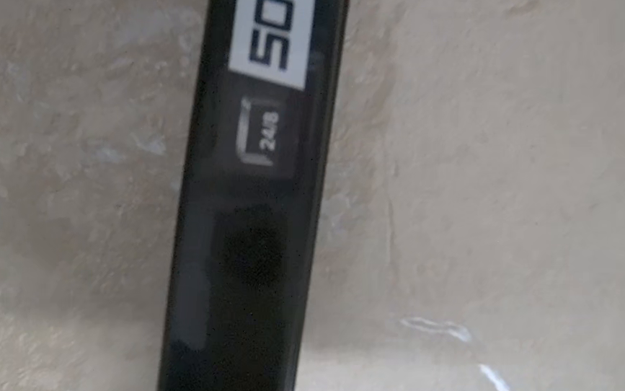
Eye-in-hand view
The estimated distance from pixel (73, 102) to the black stapler near (251, 210) is 7.0 centimetres.
Pixel (295, 60) sits 8.6 centimetres from the camera.
The distance between the lens and the black stapler near (251, 210) is 8.1 centimetres.
The actual distance between pixel (396, 28) and pixel (512, 257) is close to 5.9 centimetres.
distance from pixel (133, 141) to pixel (165, 11) is roughly 3.1 centimetres
The image puts pixel (73, 102) at a depth of 12.0 centimetres.
Pixel (295, 60) and pixel (140, 311) are 7.7 centimetres apart.
From the viewpoint of this photo, pixel (165, 11) is 12.1 centimetres away.
